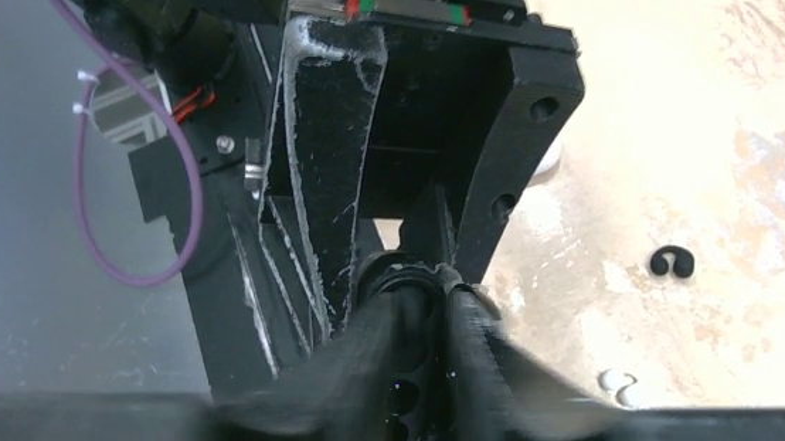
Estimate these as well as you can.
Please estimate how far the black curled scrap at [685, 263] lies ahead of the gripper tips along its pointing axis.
About 13.8 centimeters.
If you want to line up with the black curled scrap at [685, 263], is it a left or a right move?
Right.
